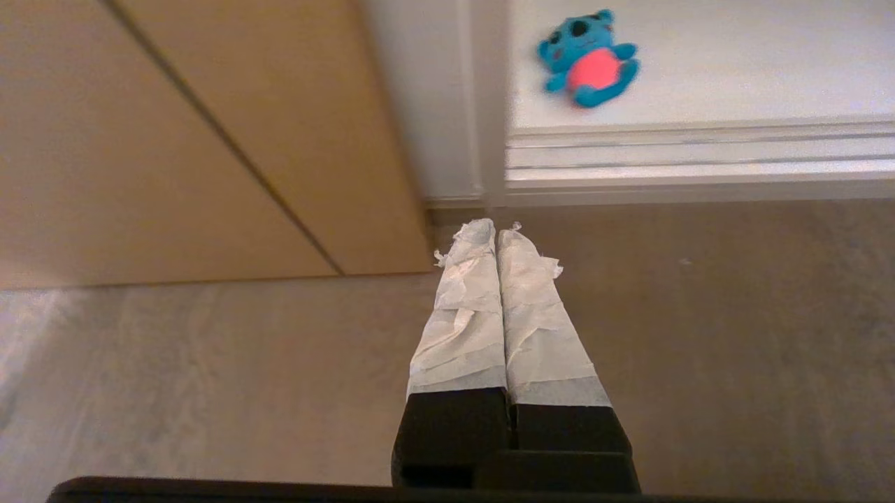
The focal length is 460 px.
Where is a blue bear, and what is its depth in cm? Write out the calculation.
Location: (591, 65)
Edge pixels: (549, 70), (636, 49)
Size in pixels = √((636 - 549)² + (70 - 49)²) = 89 px
Physical size ≈ 13.5 cm
Depth = focal length · physical size / size in pixels = 460 · 13.5 / 89 = 69.8 cm
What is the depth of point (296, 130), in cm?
41.2
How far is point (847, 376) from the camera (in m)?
0.628
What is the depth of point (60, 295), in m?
0.804
